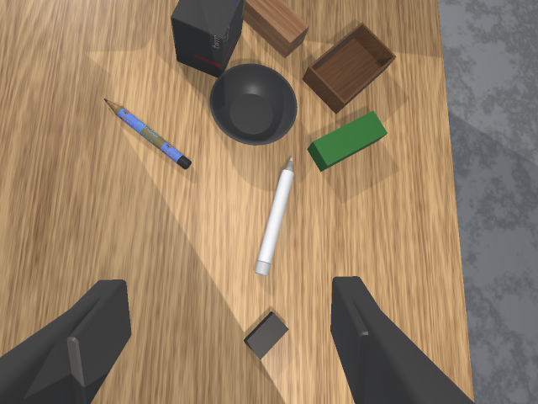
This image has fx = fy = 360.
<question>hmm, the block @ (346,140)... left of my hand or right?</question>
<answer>right</answer>
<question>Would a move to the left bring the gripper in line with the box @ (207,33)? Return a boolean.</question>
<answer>true</answer>
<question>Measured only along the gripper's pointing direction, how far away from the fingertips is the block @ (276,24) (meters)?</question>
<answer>0.384 meters</answer>
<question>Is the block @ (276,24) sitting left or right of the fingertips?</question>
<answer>right</answer>
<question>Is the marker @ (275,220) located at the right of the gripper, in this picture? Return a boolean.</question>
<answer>true</answer>
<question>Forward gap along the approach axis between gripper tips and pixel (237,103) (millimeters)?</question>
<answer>365 millimeters</answer>
